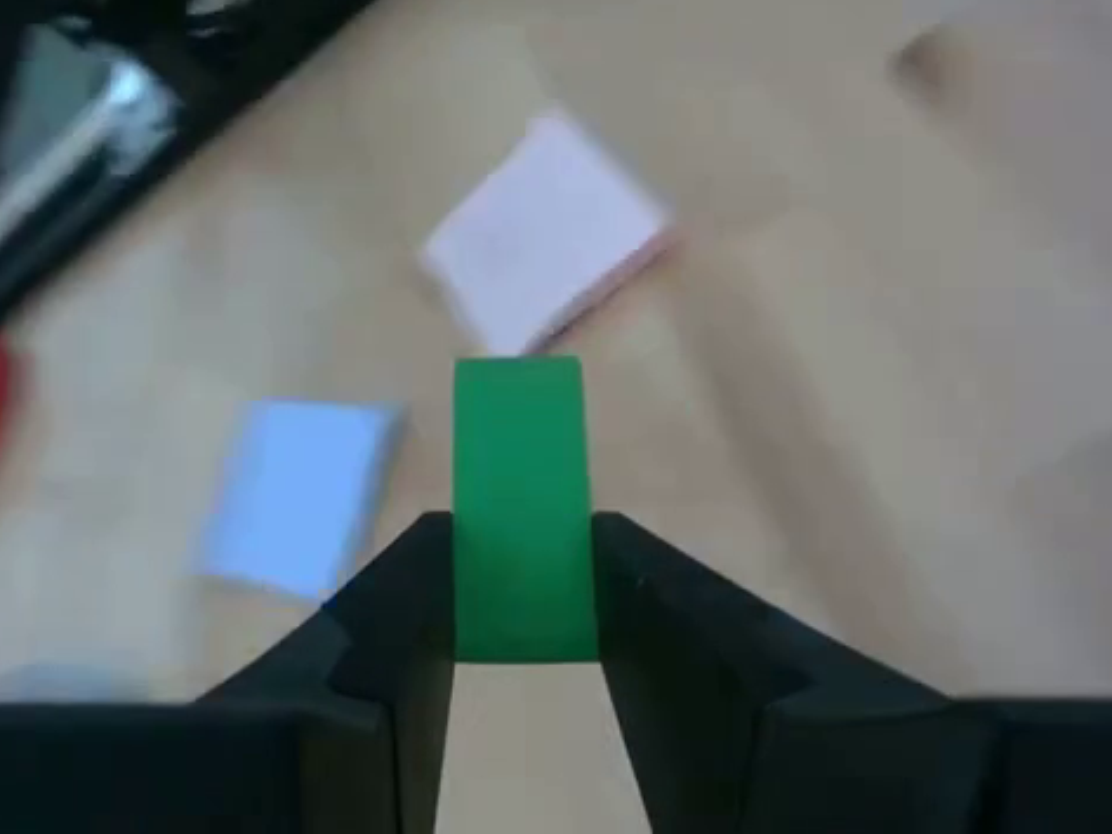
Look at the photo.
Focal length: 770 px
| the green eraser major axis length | 44 mm |
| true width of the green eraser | 19 mm |
